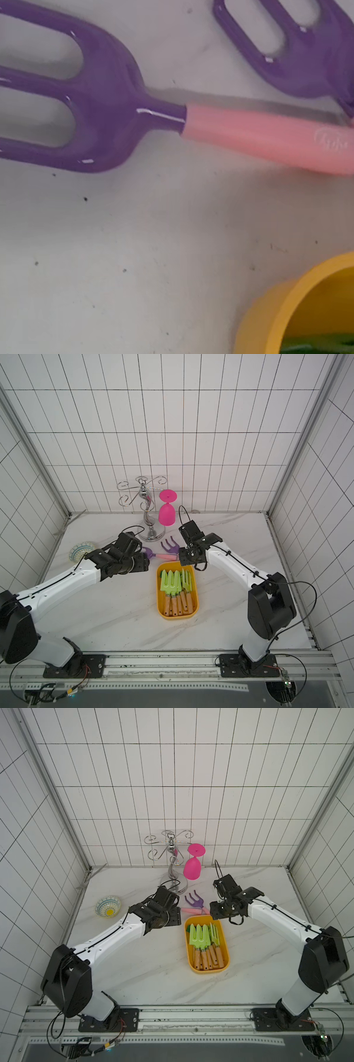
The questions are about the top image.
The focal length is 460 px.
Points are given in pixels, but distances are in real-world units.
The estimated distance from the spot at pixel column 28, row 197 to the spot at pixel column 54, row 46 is 7.4 cm.
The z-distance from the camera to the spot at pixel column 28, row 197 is 21.9 cm.
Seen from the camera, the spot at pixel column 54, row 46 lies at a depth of 23.8 cm.
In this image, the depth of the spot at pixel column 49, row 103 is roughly 23.1 cm.
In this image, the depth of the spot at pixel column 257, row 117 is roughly 24.2 cm.
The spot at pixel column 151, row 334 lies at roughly 22.3 cm from the camera.
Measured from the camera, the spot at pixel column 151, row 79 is 24.9 cm away.
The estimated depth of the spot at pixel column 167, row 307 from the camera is 22.8 cm.
